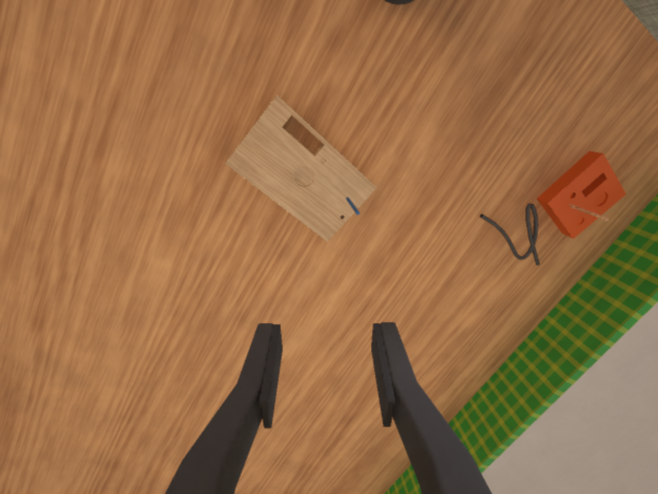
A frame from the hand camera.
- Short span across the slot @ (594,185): 1.5 centimetres
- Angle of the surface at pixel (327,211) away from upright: 90 degrees
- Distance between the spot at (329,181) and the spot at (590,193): 41.8 centimetres
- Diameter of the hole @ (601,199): 2.4 centimetres
